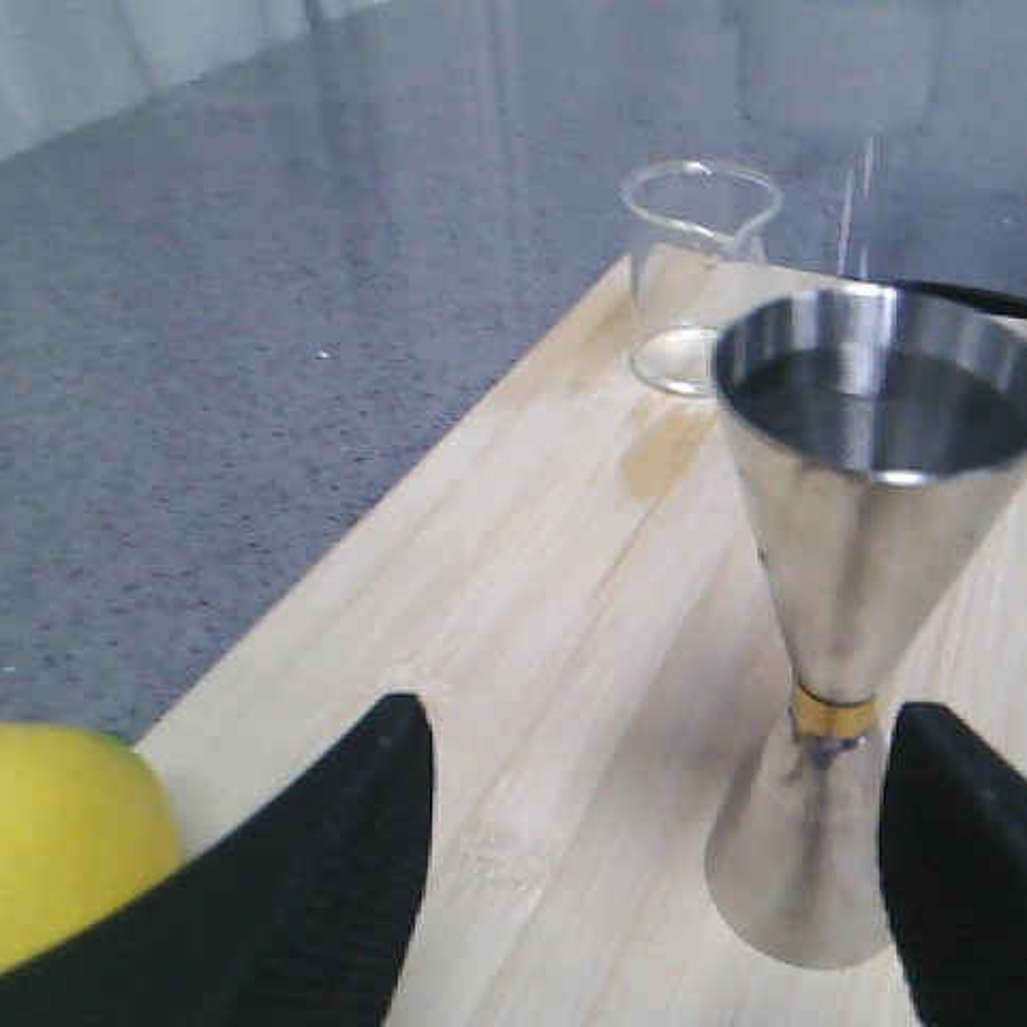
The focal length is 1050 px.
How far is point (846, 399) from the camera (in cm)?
16.1
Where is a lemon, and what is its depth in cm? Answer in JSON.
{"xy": [78, 829], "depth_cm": 16.1}
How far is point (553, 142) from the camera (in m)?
0.589
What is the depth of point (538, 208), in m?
0.514
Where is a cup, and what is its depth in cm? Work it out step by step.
Pixel: (677, 225)
Opposite edges: (701, 161), (701, 394)
Span in the image = 394 − 161 = 233 px
Real span ≈ 7.6 cm
Depth = focal length × real span / span in the image = 1050 × 7.6 / 233 = 34.2 cm
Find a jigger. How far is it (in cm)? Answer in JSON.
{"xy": [891, 416], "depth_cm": 15.9}
